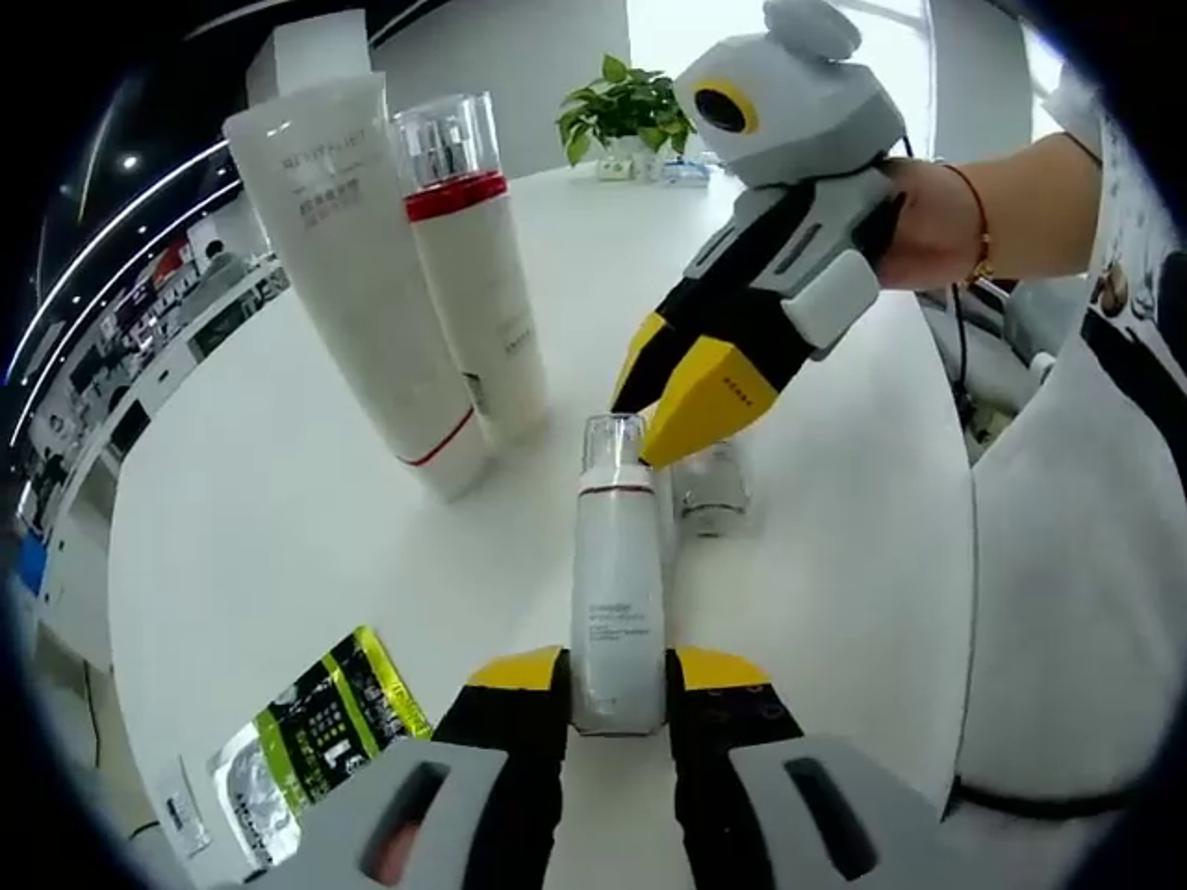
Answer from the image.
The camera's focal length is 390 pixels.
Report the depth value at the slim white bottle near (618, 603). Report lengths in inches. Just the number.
4.2
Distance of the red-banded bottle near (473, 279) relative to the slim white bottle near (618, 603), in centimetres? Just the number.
12.7
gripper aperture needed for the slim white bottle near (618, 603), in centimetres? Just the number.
2.6
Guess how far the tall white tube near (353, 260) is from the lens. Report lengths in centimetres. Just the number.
8.9
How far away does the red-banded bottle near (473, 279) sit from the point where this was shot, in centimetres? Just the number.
13.2
